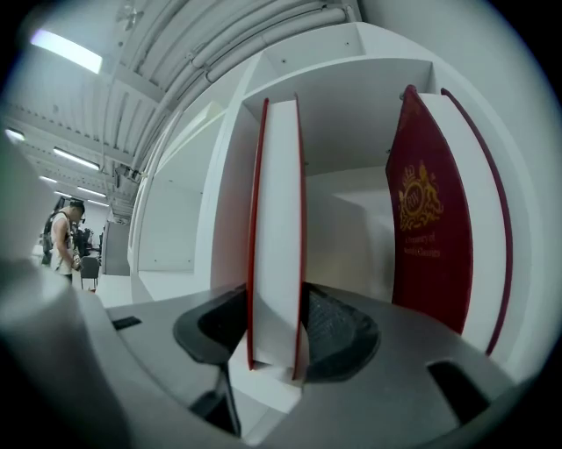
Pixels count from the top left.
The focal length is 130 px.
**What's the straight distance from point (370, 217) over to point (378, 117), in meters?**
They're about 0.195 m apart.

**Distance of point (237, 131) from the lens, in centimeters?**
14.2 cm or so.

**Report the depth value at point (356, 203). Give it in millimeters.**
Around 278 mm.

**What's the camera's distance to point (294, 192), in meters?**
Depth: 0.096 m.

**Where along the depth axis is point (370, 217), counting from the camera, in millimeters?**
The camera is 257 mm from point (370, 217).

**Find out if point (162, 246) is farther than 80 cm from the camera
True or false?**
False

